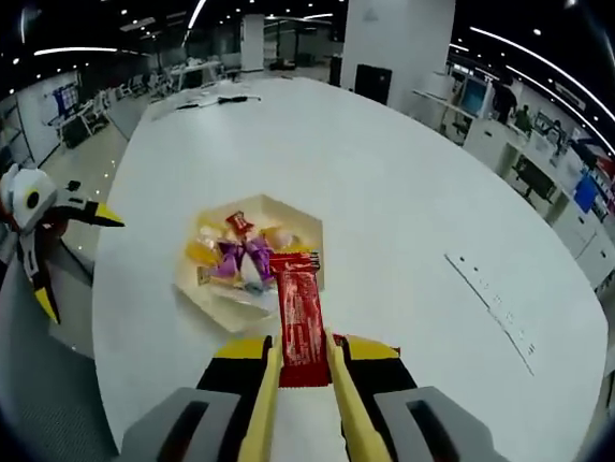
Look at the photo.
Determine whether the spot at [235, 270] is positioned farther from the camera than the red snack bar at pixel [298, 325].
yes
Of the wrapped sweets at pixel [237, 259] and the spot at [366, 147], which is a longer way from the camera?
the spot at [366, 147]
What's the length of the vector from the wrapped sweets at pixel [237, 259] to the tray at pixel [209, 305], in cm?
7.2 centimetres
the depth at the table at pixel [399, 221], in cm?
39.1 centimetres
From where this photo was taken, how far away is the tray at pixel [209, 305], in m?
0.249 metres
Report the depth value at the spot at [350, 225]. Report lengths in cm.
37.6 centimetres
